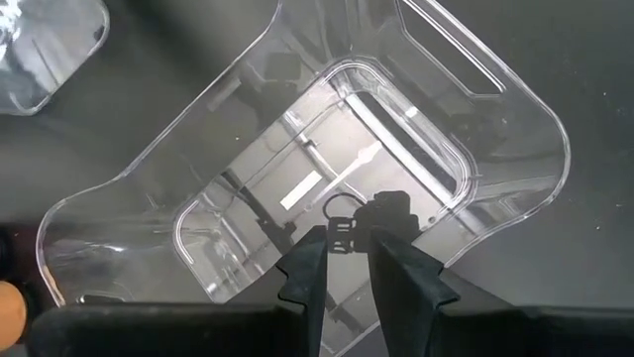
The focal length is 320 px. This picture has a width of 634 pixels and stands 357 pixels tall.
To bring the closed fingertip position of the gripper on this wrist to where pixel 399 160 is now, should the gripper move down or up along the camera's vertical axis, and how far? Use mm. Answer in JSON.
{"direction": "up", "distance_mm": 34}

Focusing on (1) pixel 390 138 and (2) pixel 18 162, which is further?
(2) pixel 18 162

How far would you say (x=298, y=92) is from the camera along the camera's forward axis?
0.905 ft

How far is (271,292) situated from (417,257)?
39 mm

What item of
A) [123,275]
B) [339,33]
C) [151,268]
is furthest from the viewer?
[339,33]

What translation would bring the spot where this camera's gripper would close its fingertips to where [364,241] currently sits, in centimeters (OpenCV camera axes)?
(2.5, 3.0, 14.5)

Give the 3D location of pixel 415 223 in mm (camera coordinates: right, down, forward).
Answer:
(74, 33, 246)

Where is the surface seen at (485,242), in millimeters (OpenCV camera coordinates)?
(122, 45, 234)

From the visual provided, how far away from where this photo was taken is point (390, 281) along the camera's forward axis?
0.082 m

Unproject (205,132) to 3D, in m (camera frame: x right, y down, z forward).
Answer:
(-0.103, -0.044, 0.292)

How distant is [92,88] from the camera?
1.064 ft

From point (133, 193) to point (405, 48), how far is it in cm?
21.9

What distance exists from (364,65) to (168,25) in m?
0.197

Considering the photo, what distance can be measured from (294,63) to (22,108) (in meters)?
0.308

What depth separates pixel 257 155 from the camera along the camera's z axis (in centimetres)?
27.9

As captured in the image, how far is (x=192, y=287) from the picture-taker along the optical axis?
28.1 centimetres

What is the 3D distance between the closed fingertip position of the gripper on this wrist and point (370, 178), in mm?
151

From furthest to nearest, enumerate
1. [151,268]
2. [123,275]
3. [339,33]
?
[339,33] > [151,268] > [123,275]

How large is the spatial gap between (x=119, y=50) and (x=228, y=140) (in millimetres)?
157

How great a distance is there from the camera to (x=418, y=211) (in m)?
0.246

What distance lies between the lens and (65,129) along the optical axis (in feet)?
1.077

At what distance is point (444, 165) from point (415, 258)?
183 mm

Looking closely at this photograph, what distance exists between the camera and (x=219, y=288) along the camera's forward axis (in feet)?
0.909

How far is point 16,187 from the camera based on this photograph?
1.104 ft

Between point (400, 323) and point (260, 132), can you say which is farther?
point (260, 132)

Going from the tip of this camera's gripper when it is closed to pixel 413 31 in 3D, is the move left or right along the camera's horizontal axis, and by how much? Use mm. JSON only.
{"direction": "right", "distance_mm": 43}

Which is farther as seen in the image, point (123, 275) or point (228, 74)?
point (228, 74)
